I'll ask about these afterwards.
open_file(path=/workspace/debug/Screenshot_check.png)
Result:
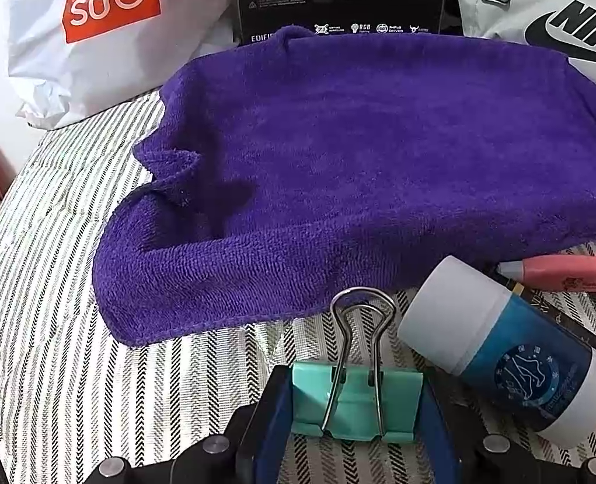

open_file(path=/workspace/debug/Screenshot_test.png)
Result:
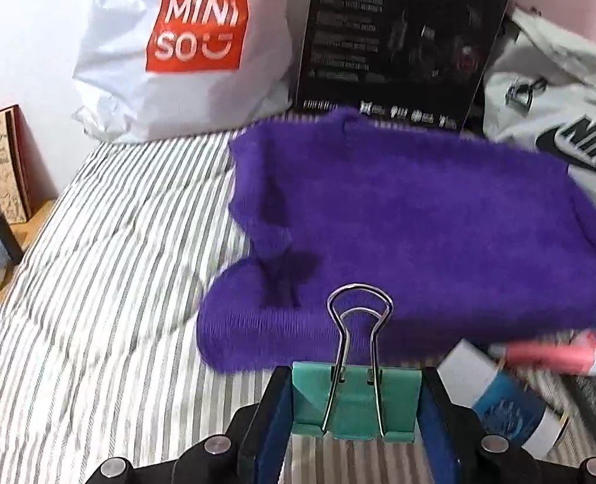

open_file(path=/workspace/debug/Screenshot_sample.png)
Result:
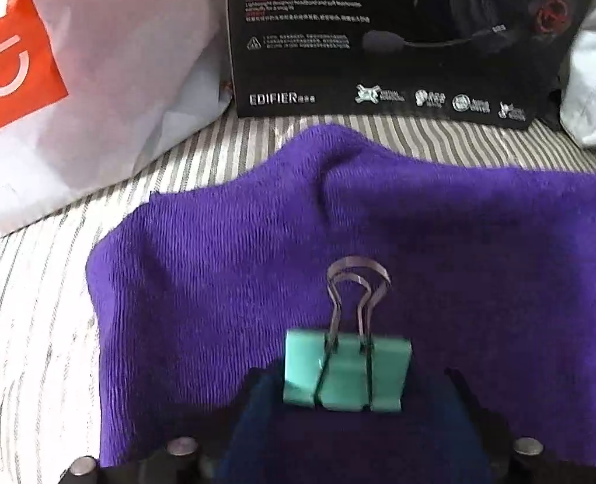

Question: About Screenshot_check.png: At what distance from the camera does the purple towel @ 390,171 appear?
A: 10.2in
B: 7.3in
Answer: B: 7.3in

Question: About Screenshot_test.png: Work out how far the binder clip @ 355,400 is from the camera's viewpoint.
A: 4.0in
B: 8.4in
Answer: A: 4.0in

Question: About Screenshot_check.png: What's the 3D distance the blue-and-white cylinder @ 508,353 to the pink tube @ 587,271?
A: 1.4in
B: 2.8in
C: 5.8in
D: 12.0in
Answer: B: 2.8in

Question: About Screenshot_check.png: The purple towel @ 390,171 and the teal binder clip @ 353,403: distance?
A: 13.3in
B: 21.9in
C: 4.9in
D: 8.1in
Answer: C: 4.9in

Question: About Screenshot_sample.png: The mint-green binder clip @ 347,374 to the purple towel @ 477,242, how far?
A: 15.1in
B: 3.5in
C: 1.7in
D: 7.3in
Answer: B: 3.5in

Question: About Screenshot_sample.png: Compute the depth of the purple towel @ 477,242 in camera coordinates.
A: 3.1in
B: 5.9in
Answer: B: 5.9in

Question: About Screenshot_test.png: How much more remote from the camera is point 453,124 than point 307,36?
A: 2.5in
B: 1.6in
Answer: A: 2.5in

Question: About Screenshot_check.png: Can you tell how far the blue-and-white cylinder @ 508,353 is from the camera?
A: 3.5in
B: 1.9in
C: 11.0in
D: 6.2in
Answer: A: 3.5in

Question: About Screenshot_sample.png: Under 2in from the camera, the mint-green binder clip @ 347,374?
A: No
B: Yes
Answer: A: No

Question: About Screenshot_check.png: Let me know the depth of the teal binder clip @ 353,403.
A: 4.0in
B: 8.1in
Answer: A: 4.0in

